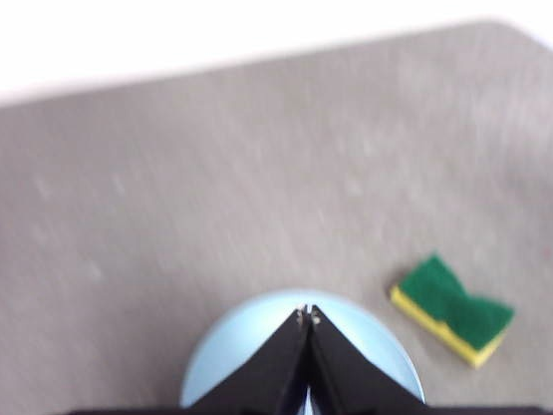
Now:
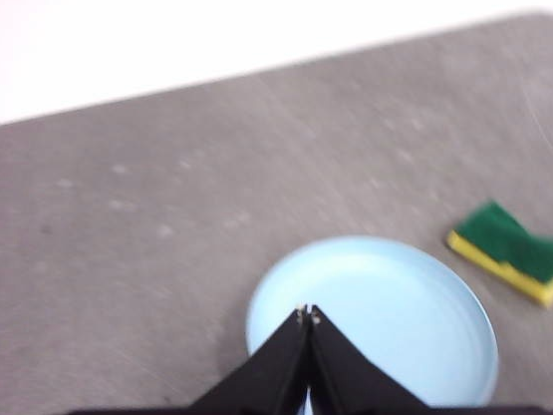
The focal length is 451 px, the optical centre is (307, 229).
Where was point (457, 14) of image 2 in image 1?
[416, 16]
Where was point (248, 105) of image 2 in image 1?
[193, 112]
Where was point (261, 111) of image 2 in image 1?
[206, 121]
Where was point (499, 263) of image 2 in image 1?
[436, 322]
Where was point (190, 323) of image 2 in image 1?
[121, 389]
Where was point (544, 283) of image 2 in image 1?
[476, 348]
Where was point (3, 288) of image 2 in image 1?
out of view
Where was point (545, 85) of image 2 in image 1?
[494, 108]
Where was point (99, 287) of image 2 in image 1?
[20, 344]
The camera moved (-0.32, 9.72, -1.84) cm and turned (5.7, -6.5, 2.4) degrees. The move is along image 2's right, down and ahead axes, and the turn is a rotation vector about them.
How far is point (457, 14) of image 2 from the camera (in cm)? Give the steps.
Match in image 1: (416, 16)
Lens distortion: small
Without the rotation = (416, 16) rotated by (-5.7, 6.5, -2.4) degrees = (458, 57)
Parallax in y = 57 - 14 = 43 px
Pixels from centre = 57 - 229 = -172 px
Depth = (focal length × move down - pixels from centre × move ahead) / parallax = (451 × 9.72 - (-172) × (-1.84)) / 43 = (4383.72 - 316.48) / 43 = 4067.24 / 43 = 94.6 cm
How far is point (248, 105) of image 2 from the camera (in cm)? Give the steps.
Match in image 1: (193, 112)
Lens distortion: small
Without the rotation = (193, 112) rotated by (-5.7, 6.5, -2.4) degrees = (244, 164)
Parallax in y = 164 - 105 = 59 px
Pixels from centre = 164 - 229 = -65 px
Depth = (focal length × move down - pixels from centre × move ahead) / parallax = (451 × 9.72 - (-65) × (-1.84)) / 59 = (4383.72 - 119.6) / 59 = 4264.12 / 59 = 72.3 cm
